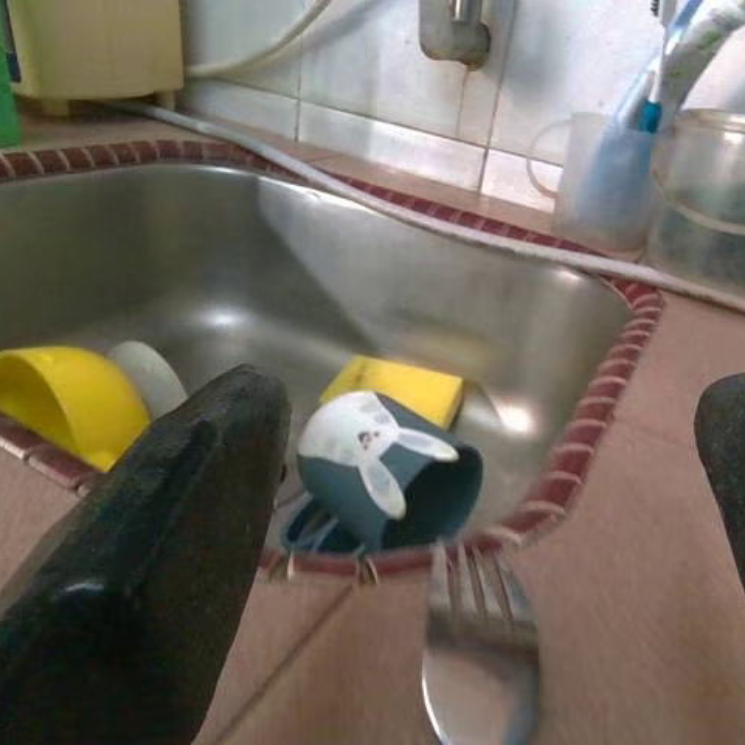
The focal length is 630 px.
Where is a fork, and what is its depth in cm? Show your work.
Pixel: (478, 660)
Opposite edges: (426, 643), (537, 643)
Apparent size = 537 - 426 = 111 px
Actual size ≈ 2.5 cm
Distance = focal length × actual size / apparent size = 630 × 2.5 / 111 = 14.2 cm
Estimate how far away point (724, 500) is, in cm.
9.2
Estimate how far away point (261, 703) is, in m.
0.12
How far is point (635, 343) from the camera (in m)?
0.30
